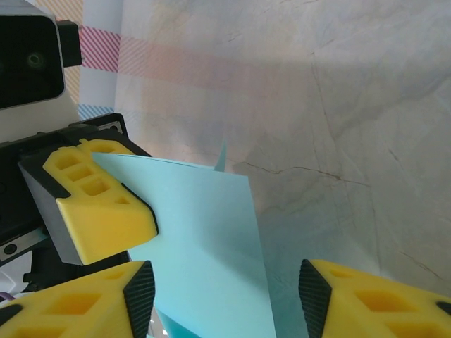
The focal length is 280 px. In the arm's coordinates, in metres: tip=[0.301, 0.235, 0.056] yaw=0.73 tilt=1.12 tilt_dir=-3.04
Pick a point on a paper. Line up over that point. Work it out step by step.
Paper: pixel (204, 246)
Spot straight below the gripper: (250, 270)
Error right in the image: about -0.017 m
Error up in the image: about 0.007 m
Image right, in the arm's axes = (cos(yaw), sin(yaw)) = (cos(0.73), sin(0.73)) = (0.745, 0.667)
Image up, in the arm's axes = (-sin(yaw), cos(yaw)) = (-0.667, 0.745)
Move = error right * image right + error up * image up = -0.017 * (0.745, 0.667) + 0.007 * (-0.667, 0.745) = (-0.017, -0.006) m
New position = tip + move = (0.301, 0.235) + (-0.017, -0.006) = (0.284, 0.229) m
Length of the move = sqrt((-0.017)^2 + (-0.006)^2) = 0.018 m
Lined up to begin with (within 0.02 m)? 0.018 < 0.02, so yes
